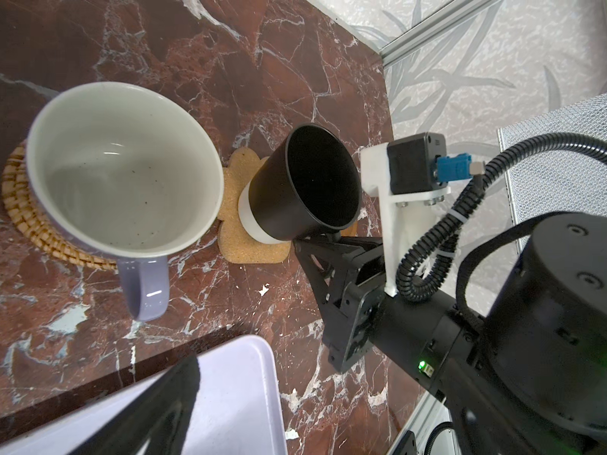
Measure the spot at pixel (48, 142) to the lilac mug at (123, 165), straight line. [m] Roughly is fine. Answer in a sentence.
My estimate is 0.08 m.
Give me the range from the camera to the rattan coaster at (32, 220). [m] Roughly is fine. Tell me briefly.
Roughly 0.18 m from the viewpoint.
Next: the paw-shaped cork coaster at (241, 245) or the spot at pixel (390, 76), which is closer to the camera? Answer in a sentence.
Pretty sure it's the paw-shaped cork coaster at (241, 245).
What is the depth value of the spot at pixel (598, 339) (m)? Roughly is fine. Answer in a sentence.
I'd say 0.07 m.
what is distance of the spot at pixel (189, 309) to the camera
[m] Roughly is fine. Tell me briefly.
0.24 m.
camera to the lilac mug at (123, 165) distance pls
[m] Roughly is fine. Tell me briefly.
0.21 m from the camera.
